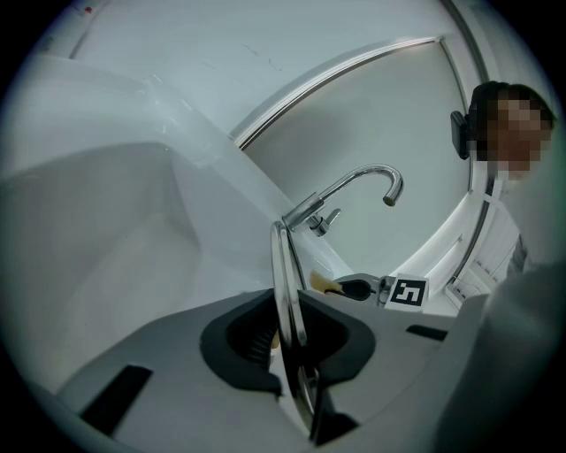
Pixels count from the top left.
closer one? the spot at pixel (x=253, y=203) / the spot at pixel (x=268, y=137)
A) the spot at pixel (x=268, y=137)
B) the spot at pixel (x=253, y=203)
B)
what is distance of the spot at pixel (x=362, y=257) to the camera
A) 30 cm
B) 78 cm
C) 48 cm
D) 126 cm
B)
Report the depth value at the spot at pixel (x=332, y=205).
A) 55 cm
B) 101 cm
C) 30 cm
A)
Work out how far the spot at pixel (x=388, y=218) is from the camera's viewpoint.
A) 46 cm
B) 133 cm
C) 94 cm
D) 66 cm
D)
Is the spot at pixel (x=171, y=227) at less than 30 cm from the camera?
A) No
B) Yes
B)
